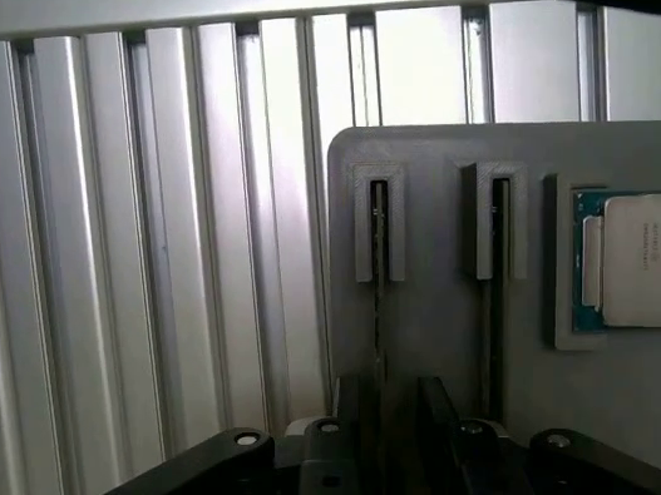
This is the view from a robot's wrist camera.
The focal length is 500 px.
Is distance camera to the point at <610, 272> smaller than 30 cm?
Yes
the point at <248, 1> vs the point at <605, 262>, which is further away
point at <248, 1>
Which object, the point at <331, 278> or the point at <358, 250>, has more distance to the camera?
point at <331, 278>
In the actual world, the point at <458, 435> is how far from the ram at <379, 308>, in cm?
6.2
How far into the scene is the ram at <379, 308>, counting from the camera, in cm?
16.3
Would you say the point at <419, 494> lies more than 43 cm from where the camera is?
No
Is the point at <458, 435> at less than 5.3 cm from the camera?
No
